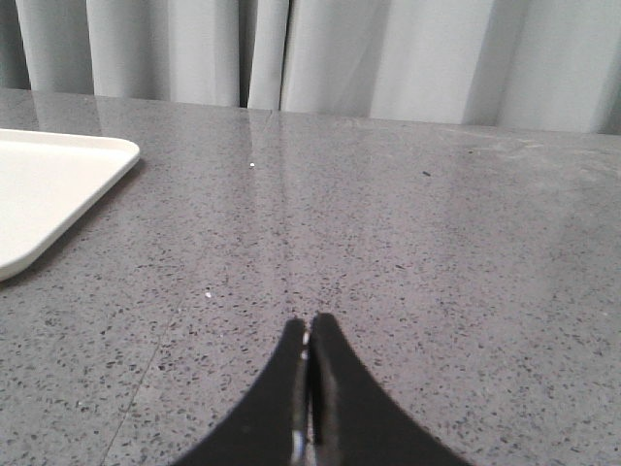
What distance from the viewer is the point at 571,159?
51.2 centimetres

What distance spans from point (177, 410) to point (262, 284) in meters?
0.092

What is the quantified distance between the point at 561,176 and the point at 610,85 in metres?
0.217

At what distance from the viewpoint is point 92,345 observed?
0.222 metres

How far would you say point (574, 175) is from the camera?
1.543 feet

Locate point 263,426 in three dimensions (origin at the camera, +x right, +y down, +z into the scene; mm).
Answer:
(-6, 30, 70)

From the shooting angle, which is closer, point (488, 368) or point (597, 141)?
point (488, 368)

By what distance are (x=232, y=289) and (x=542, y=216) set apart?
0.260 m

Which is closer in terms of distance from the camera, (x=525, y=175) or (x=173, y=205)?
(x=173, y=205)

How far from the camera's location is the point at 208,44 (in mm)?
583

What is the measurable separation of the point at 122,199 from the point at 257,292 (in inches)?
6.01

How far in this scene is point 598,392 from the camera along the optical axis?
216mm

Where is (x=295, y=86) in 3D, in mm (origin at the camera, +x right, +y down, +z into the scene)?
(-15, -170, 604)

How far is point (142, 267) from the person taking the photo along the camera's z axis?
11.00 inches

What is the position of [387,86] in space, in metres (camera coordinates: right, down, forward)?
(0.106, -0.178, 0.634)

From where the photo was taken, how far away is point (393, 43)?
1.996 feet

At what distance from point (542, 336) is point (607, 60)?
0.477 meters

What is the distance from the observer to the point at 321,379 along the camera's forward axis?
0.085m

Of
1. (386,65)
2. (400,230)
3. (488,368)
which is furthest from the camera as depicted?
(386,65)

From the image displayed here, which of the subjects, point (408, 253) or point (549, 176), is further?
point (549, 176)

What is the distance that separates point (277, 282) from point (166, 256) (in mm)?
72

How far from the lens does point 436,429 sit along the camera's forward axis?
19.3cm

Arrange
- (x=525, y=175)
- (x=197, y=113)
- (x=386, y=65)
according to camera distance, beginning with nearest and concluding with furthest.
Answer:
1. (x=525, y=175)
2. (x=197, y=113)
3. (x=386, y=65)
